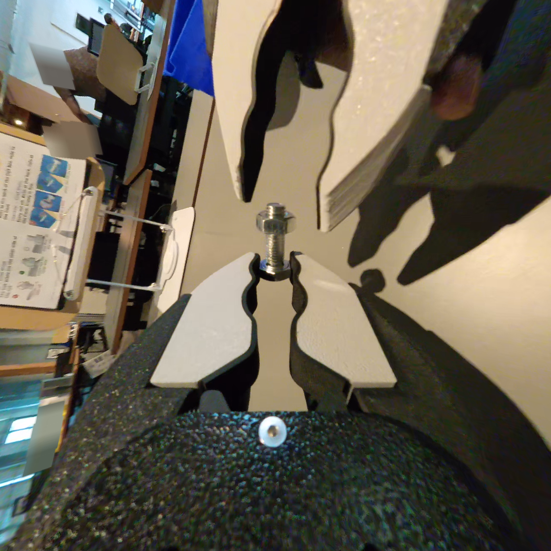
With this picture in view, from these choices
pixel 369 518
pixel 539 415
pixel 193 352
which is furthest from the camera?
pixel 539 415

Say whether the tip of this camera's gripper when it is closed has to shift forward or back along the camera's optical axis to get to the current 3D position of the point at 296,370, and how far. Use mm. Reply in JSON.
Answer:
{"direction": "back", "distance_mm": 66}

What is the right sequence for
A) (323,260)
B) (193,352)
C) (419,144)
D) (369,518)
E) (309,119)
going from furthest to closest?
(309,119)
(323,260)
(419,144)
(193,352)
(369,518)

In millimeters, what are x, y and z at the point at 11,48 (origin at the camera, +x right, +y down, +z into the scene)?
(-5315, -4581, 4656)

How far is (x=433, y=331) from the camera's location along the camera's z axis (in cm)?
13.0

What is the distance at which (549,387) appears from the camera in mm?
97

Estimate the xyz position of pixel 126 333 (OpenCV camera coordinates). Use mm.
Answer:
(-2833, 1112, 4402)

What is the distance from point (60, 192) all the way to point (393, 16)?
0.559 m

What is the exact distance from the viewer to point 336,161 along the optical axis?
0.081 meters

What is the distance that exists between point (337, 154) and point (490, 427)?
0.140 m

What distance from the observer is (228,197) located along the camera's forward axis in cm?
35.0

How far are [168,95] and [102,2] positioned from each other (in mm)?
6364

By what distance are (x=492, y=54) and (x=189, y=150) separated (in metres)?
0.580

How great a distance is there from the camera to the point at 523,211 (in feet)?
0.360

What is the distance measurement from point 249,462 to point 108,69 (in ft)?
6.868

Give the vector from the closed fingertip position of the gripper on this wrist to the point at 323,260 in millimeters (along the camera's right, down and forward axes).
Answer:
(41, -3, 53)

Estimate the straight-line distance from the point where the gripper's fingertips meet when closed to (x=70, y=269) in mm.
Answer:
471

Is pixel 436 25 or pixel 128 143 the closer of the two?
pixel 436 25

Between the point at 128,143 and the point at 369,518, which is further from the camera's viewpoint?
the point at 128,143

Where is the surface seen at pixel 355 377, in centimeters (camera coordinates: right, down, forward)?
(2.3, 2.9, 6.5)

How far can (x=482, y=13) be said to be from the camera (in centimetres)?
5.6

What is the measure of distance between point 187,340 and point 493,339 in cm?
13.9

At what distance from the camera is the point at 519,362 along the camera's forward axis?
0.104 meters

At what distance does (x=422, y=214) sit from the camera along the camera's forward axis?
0.144 meters

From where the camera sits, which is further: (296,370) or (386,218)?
(386,218)

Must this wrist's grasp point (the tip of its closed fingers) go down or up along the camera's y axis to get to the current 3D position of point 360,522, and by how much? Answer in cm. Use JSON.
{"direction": "down", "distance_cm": 5.1}

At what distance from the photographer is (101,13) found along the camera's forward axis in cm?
496.8
